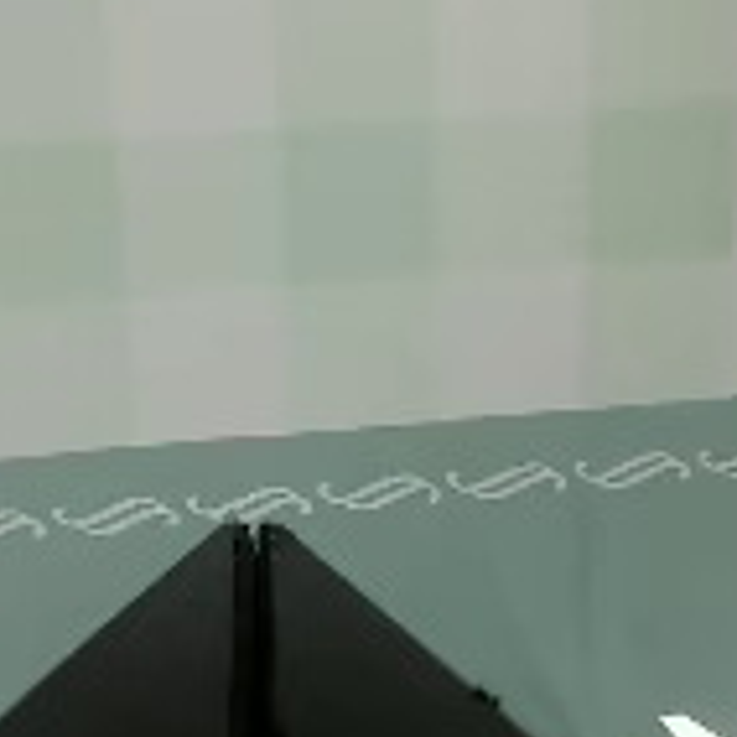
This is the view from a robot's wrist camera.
Q1. From this vantage point, how far off is pixel (324, 371), in cm? Number only.
A1. 32.3

Q2. between pixel (640, 703) and pixel (38, 350) which is further from camera
A2. pixel (640, 703)

Q3. From pixel (54, 2), how far is pixel (334, 215), in cm? Number only.
A3. 8.5

Q4. Which is nearest the camera out of pixel (54, 2) and pixel (729, 422)?
A4. pixel (54, 2)

Q5. So how far away from us is pixel (334, 215) in this picture, in cm? Number only.
A5. 31.4

